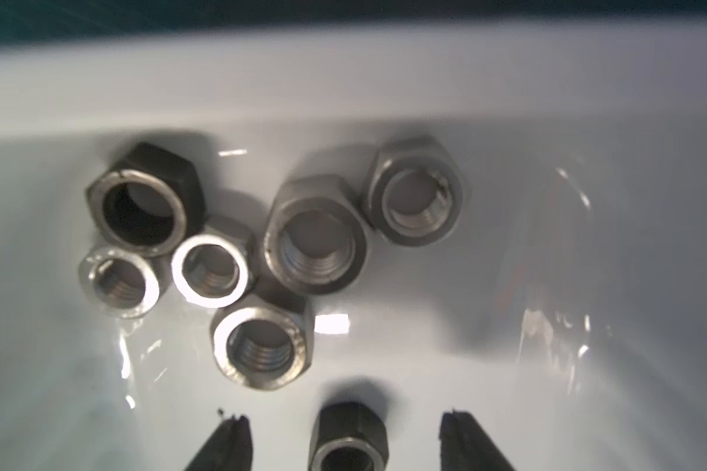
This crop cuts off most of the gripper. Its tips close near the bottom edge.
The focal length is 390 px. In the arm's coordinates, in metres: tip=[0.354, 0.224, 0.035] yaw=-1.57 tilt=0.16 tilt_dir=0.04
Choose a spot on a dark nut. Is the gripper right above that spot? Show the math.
Dark nut: pixel (350, 454)
Going straight down, the gripper lands at: (336, 423)
Offset right in the picture ≈ 0.004 m
Offset up in the picture ≈ -0.011 m
Picture right, in the arm's axes = (cos(yaw), sin(yaw)) = (cos(-1.57), sin(-1.57)) = (0.001, -1.000)
Picture up, in the arm's axes = (-sin(yaw), cos(yaw)) = (1.000, 0.001)
Move = offset right · picture right + offset up · picture up = 0.004 · (0.001, -1.000) + (-0.011) · (1.000, 0.001) = (-0.011, -0.004) m
New position = tip + move = (0.354, 0.224) + (-0.011, -0.004) = (0.343, 0.220) m
Length of the move = √((-0.011)² + (-0.004)²) = 0.012 m
Lined up (within 0.02 m)? 0.012 < 0.02, so yes
